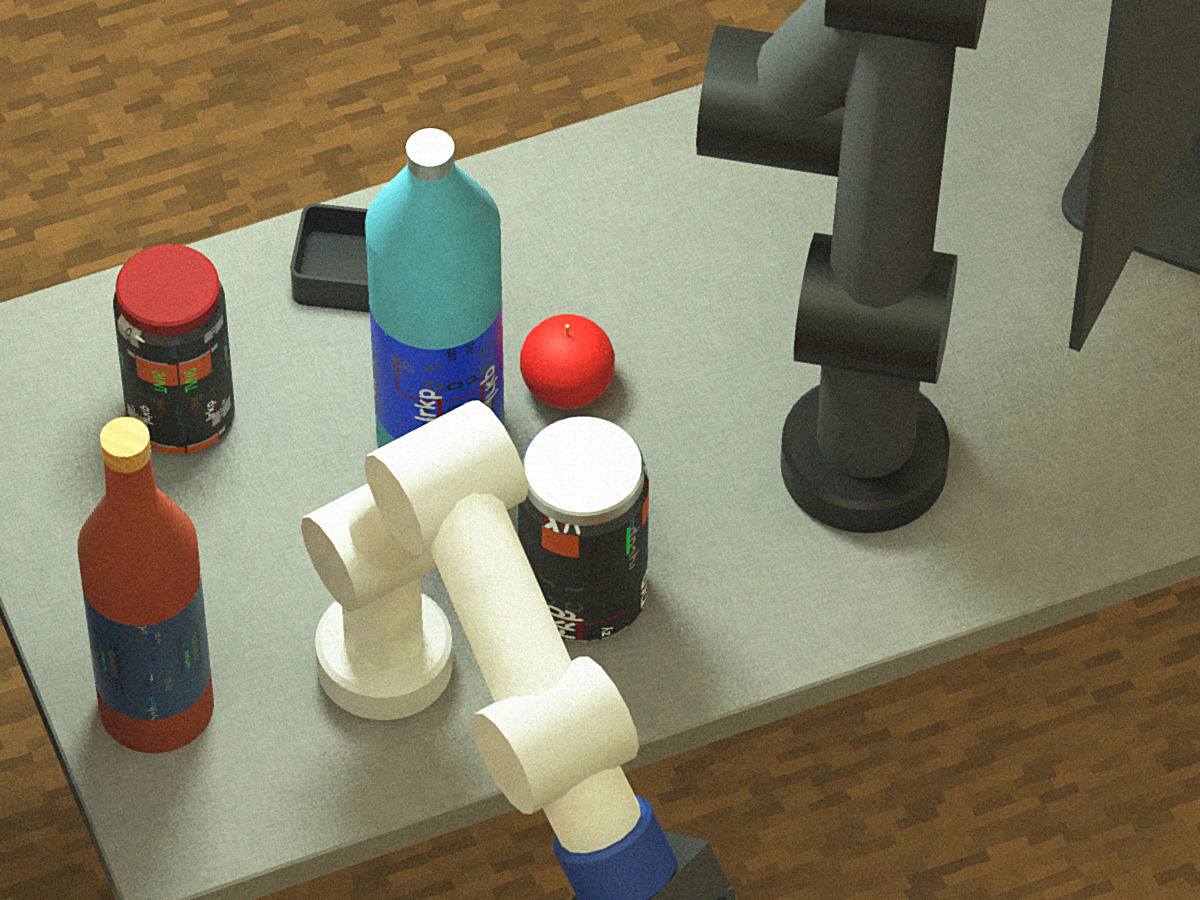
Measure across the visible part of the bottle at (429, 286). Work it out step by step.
Physical size ≈ 8.6 cm
Opposite edges: (369, 290), (501, 283)
Size in the image = sqrt((501 - 369)^2 + (290 - 283)^2) = 132 px
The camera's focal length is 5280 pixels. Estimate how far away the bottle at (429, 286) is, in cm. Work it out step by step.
Depth = focal length * physical size / size in the image = 5280 * 8.6 / 132 = 344.0 cm
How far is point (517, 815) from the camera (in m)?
4.143
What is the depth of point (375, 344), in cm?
350.0
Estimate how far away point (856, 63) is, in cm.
329.8
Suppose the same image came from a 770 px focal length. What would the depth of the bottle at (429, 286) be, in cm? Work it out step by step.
Depth = focal length * physical size / size in the image = 770 * 8.6 / 132 = 50.2 cm
